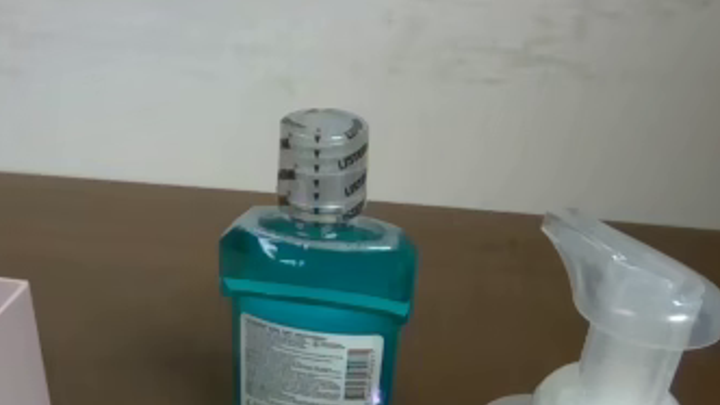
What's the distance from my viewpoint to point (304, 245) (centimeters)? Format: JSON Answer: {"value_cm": 25.6}
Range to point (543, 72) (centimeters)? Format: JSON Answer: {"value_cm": 58.4}
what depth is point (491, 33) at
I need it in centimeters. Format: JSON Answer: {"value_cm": 57.4}
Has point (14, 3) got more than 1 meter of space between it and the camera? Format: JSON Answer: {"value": false}
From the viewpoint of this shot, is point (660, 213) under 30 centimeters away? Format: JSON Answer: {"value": false}
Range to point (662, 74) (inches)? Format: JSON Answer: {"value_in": 22.9}
